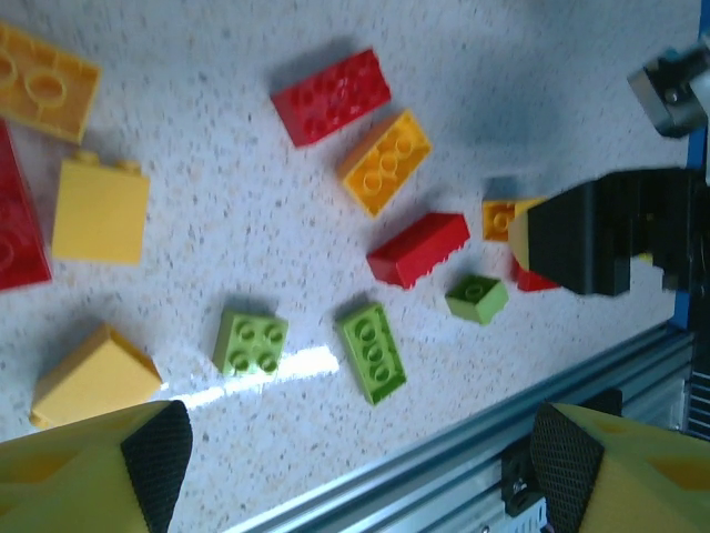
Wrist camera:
(1) For someone standing behind the camera and looking the same way, is the orange-yellow lego @ <39, 80> to their left or right?
Solution: left
(2) Which way should the camera pan to push the red lego @ <20, 239> out of the frame as quickly as possible: right or left?
Solution: right
